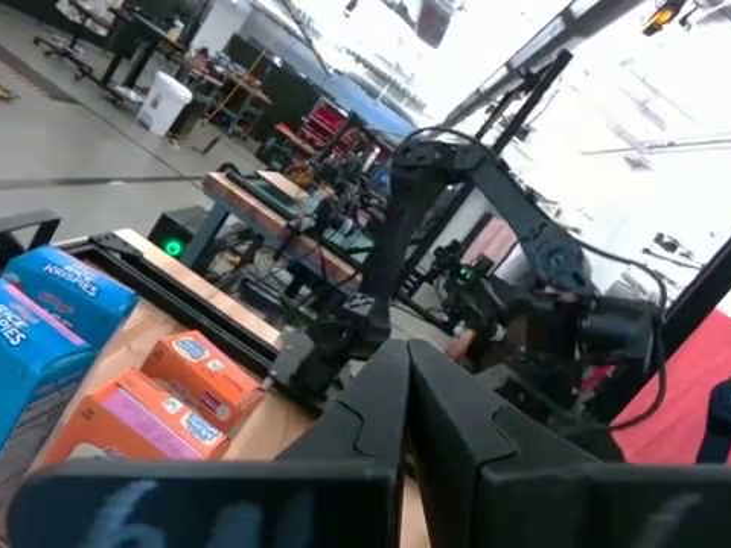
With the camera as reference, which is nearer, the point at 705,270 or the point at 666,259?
the point at 705,270

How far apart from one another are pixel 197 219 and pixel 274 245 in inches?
27.54

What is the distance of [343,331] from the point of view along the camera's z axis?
2.285 feet

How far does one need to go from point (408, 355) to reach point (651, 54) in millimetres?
4370

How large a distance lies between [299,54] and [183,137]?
4.890 ft

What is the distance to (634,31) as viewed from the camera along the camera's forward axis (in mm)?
3457

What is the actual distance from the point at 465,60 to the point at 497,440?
5.12 meters

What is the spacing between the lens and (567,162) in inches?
185.33

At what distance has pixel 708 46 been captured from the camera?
3137 millimetres

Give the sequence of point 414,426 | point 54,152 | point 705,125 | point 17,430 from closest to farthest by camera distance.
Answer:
point 414,426 < point 17,430 < point 54,152 < point 705,125

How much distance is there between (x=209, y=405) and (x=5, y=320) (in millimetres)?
123

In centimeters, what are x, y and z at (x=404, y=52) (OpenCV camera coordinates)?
(37.5, -214.0, 475.9)

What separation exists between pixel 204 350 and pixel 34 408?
0.355 ft

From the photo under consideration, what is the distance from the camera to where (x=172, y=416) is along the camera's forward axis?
258 mm

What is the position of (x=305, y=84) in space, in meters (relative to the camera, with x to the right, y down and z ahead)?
(-0.606, -1.912, 4.974)

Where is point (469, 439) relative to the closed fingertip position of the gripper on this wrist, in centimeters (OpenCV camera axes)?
(0.3, 0.2, -4.6)

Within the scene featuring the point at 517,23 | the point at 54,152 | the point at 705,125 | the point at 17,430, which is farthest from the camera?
the point at 517,23

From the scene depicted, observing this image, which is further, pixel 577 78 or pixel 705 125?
pixel 577 78

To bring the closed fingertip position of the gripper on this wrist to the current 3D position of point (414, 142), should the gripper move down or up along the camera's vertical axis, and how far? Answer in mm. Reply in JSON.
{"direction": "up", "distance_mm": 205}

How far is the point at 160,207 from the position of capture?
3478 mm

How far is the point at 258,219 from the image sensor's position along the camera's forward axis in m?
1.68

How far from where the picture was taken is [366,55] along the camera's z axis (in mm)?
4853

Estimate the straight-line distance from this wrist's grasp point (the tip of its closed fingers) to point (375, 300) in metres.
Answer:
0.59

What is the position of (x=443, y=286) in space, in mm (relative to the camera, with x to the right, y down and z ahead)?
(313, 52, 1971)

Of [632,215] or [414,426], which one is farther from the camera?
[632,215]

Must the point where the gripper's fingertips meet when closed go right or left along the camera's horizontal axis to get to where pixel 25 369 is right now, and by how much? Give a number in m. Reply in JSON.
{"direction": "left", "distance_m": 0.175}

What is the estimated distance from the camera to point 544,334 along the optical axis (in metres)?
0.57
